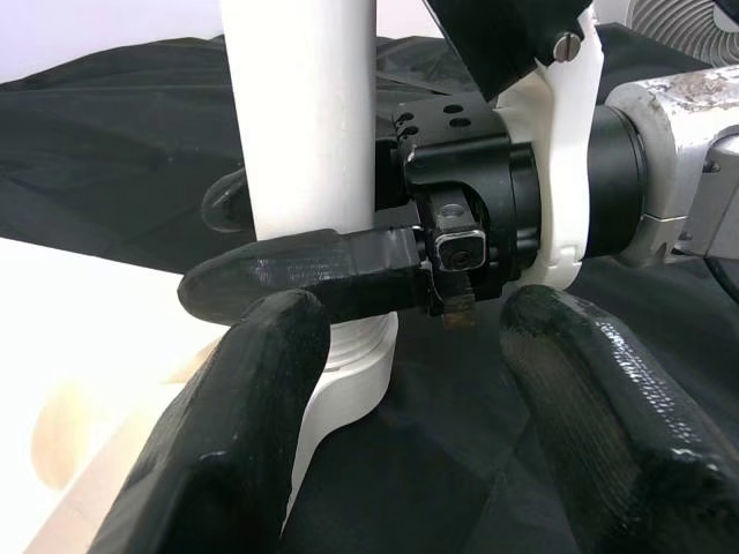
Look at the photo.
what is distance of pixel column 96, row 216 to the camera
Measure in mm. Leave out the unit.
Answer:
330
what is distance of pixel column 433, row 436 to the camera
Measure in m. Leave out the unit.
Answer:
0.197
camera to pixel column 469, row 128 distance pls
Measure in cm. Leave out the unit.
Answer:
12.7
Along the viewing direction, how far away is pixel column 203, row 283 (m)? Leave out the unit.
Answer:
0.126
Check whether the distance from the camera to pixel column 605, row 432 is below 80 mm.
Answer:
Yes
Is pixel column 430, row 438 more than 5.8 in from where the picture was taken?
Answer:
Yes
